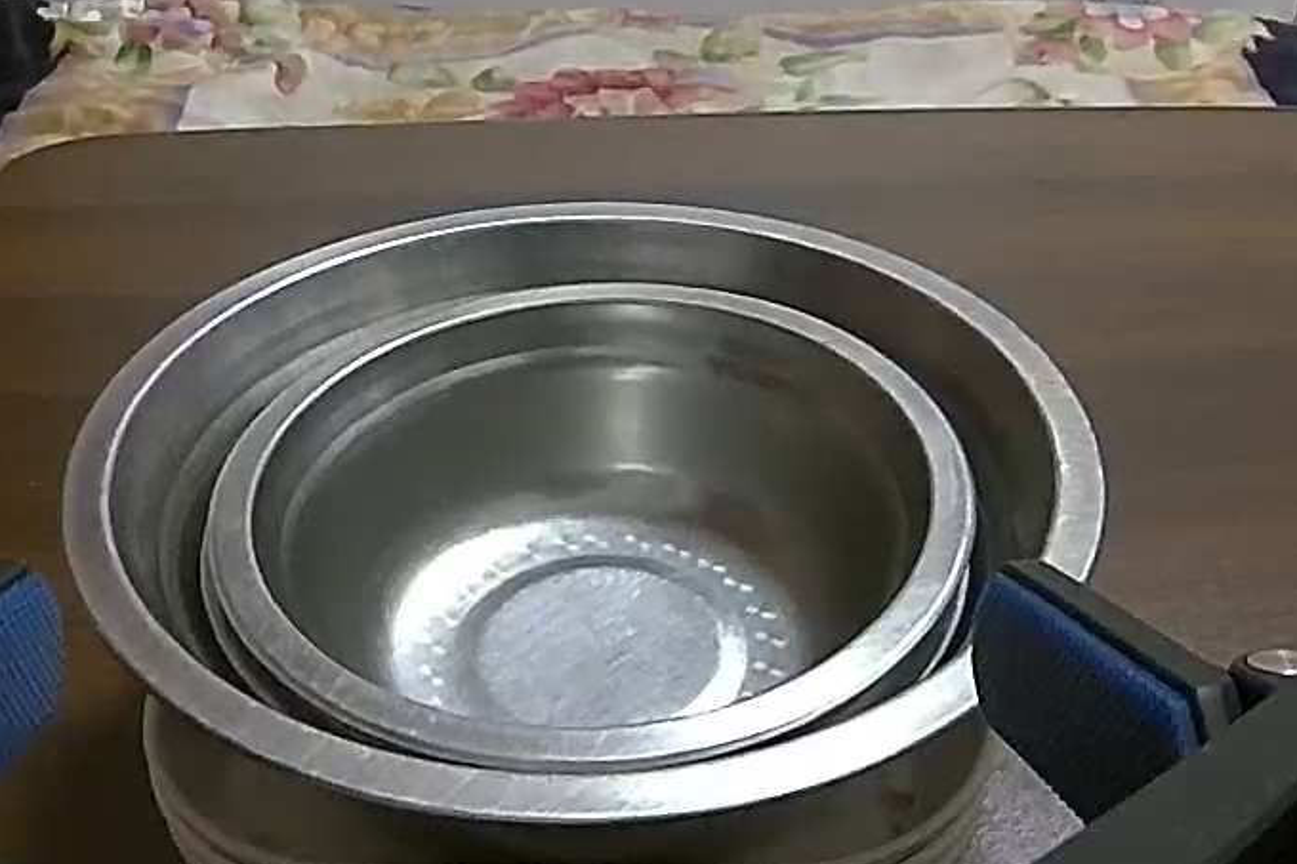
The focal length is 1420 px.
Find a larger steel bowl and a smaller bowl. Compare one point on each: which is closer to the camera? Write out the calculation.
Larger steel bowl: pixel (149, 452), depth ≈ 24.3 cm
Smaller bowl: pixel (563, 521), depth ≈ 28.8 cm
Depths: 24.3 < 28.8
Answer: larger steel bowl
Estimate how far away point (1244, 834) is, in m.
0.07
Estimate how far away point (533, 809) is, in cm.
16.1
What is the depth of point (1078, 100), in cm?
136.6
